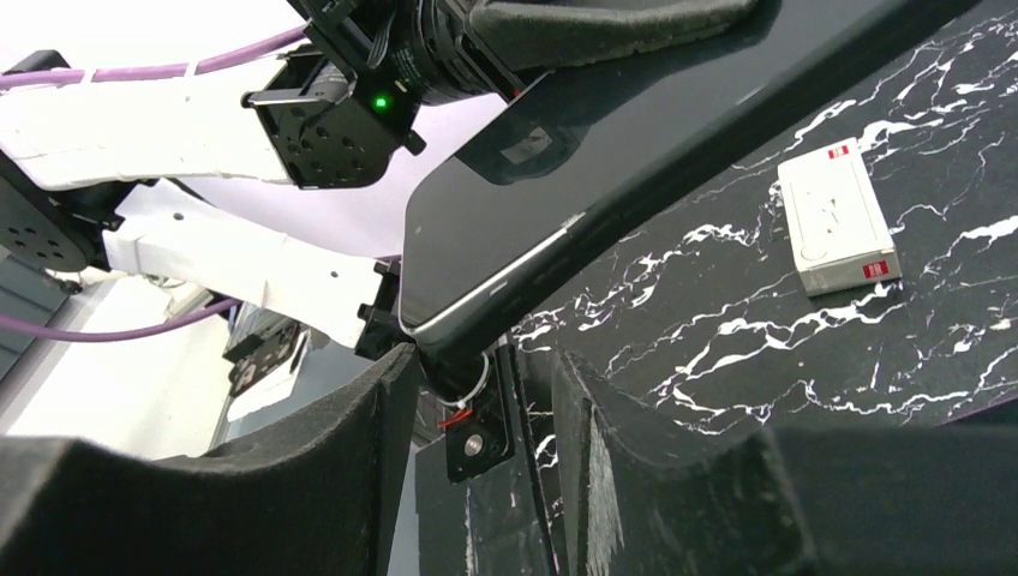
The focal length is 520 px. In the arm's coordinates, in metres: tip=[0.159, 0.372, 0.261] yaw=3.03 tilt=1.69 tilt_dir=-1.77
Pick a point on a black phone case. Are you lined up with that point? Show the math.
Black phone case: at (542, 282)
Going straight down, the gripper lands at: (482, 354)
Gap right in the image ≈ 0.032 m
Gap up in the image ≈ -0.008 m (measured in the arm's xy plane; from this camera angle, the point appears above the landing spot)
Image right, in the arm's axes = (cos(yaw), sin(yaw)) = (cos(3.03), sin(3.03)) = (-0.994, 0.111)
Image up, in the arm's axes = (-sin(yaw), cos(yaw)) = (-0.111, -0.994)
Move = gap right × image right + gap up × image up = 0.032 × (-0.994, 0.111) + (-0.008) × (-0.111, -0.994) = (-0.031, 0.012) m
New position = tip + move = (0.159, 0.372) + (-0.031, 0.012) = (0.128, 0.384) m
Length of the move = √((-0.031)² + 0.012²) = 0.033 m
Lined up (within 0.02 m)? 0.033 ≥ 0.02, so no
